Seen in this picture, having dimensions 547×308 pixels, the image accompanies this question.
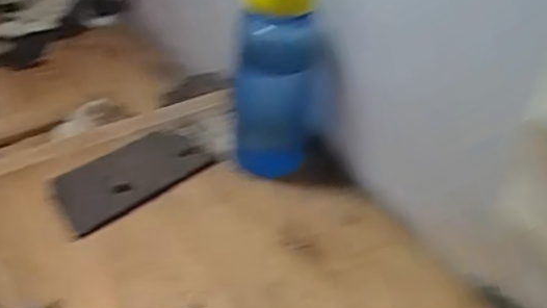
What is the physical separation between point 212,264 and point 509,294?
264mm

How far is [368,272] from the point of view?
0.541 meters

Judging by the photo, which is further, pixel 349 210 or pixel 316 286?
pixel 349 210

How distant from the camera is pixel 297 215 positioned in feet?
1.897

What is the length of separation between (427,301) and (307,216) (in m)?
0.139

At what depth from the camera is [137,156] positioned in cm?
61.6

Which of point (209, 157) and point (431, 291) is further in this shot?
point (209, 157)

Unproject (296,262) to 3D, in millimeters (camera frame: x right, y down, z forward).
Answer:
(22, 100, 534)

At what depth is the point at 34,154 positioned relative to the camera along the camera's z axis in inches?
24.94

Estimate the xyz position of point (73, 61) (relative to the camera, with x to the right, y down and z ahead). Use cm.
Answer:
(-30.6, -14.1, 89.2)

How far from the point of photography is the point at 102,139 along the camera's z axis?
2.136ft

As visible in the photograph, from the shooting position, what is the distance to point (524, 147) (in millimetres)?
421

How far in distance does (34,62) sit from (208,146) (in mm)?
354

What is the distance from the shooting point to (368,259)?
21.74 inches

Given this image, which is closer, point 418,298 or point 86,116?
point 418,298

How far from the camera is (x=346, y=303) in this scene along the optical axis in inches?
20.17

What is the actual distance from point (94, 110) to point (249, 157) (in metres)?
0.206

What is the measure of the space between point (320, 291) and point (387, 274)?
0.232 ft

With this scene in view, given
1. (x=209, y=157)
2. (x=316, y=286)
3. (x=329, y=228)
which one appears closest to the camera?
(x=316, y=286)

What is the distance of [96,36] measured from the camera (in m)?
0.957

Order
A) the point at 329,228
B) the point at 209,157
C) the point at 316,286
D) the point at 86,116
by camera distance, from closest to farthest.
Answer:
the point at 316,286, the point at 329,228, the point at 209,157, the point at 86,116

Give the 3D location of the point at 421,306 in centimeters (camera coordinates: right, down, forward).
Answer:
(13.2, 13.6, 51.5)

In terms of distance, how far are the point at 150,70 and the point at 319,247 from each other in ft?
1.698
